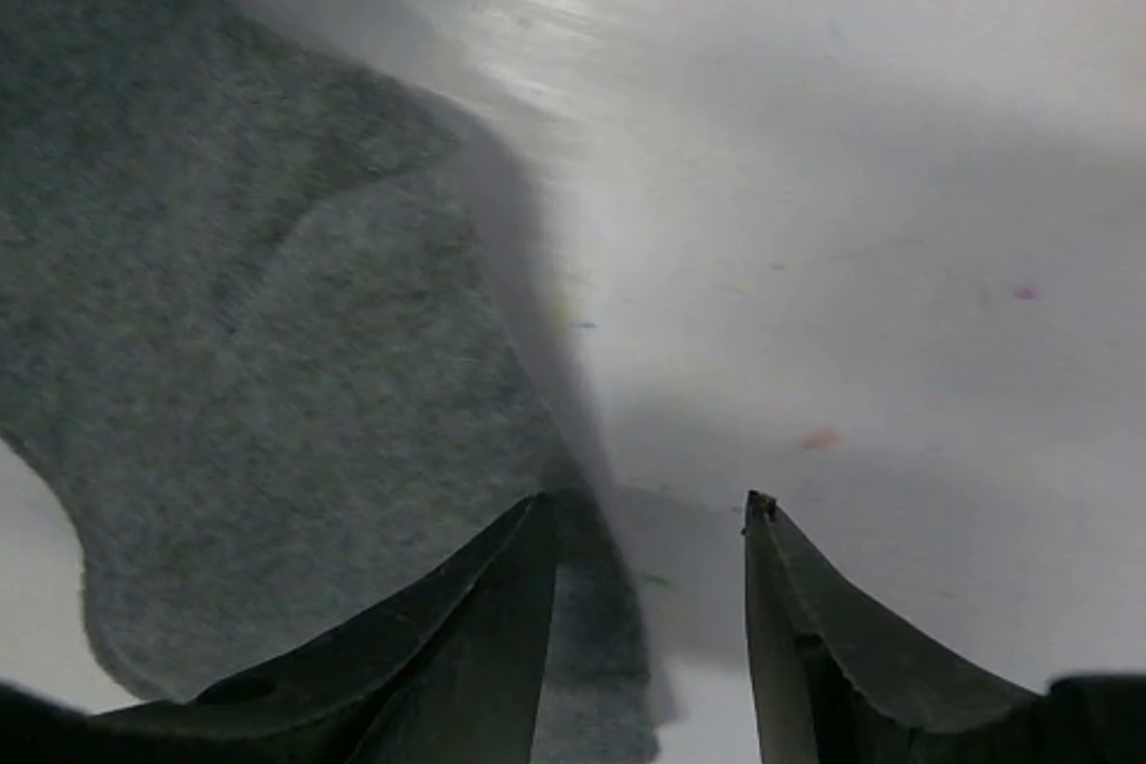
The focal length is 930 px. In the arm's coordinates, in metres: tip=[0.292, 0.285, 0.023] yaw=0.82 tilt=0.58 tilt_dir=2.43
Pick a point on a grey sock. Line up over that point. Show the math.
Grey sock: pixel (196, 281)
Spot straight below the gripper: (651, 494)
Gap right in the image ≈ -0.070 m
Gap up in the image ≈ 0.039 m
Image right, in the arm's axes = (cos(yaw), sin(yaw)) = (cos(0.82), sin(0.82)) = (0.682, 0.731)
Image up, in the arm's axes = (-sin(yaw), cos(yaw)) = (-0.731, 0.682)
Move = gap right × image right + gap up × image up = -0.070 × (0.682, 0.731) + 0.039 × (-0.731, 0.682) = (-0.076, -0.025) m
Target = tip + move = (0.292, 0.285) + (-0.076, -0.025) = (0.216, 0.260) m
Length of the move = √((-0.076)² + (-0.025)²) = 0.080 m
Lined up before the move (within 0.02 m)? 0.080 ≥ 0.02, so no
